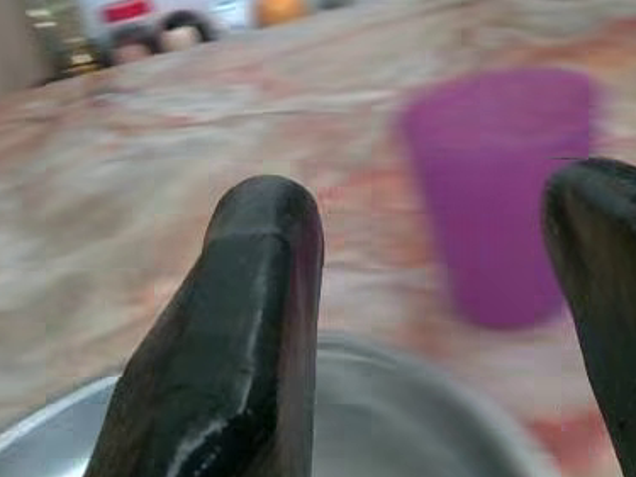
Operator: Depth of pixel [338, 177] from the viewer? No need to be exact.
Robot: approx. 41 cm
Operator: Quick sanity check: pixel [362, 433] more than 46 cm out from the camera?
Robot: nope
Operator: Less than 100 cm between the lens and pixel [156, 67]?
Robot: yep
